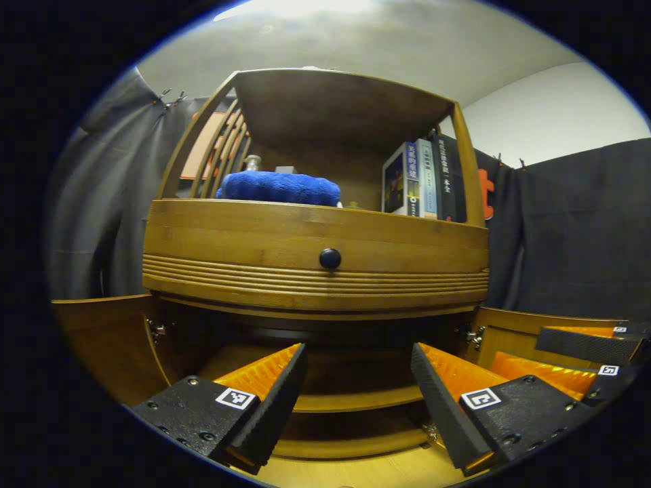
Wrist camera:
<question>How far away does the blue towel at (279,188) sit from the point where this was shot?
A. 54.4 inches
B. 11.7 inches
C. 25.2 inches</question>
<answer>B. 11.7 inches</answer>
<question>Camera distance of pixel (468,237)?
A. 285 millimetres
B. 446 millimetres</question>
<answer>A. 285 millimetres</answer>
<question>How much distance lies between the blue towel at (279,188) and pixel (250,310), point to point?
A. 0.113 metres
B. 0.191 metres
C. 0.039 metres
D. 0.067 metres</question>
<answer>B. 0.191 metres</answer>
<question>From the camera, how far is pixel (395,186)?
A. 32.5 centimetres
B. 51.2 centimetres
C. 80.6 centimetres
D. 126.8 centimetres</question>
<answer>B. 51.2 centimetres</answer>
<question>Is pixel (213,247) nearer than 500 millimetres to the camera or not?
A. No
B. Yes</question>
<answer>B. Yes</answer>
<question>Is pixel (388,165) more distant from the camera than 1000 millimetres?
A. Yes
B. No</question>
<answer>B. No</answer>
